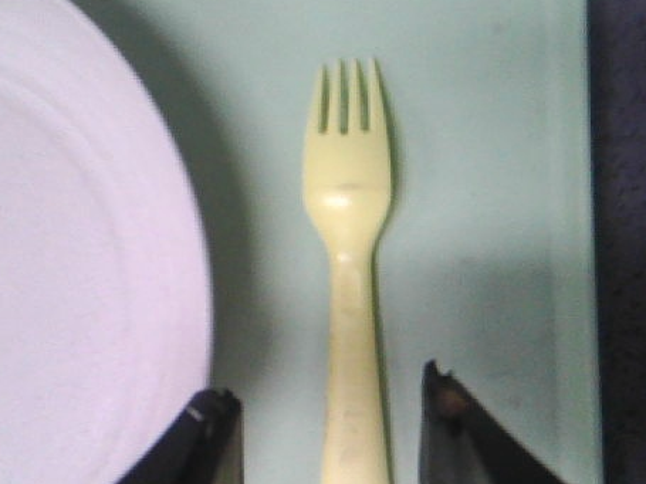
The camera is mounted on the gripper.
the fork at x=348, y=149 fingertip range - 10 centimeters
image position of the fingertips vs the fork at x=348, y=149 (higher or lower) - lower
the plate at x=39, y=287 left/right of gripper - left
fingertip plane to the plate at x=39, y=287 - 10 centimeters
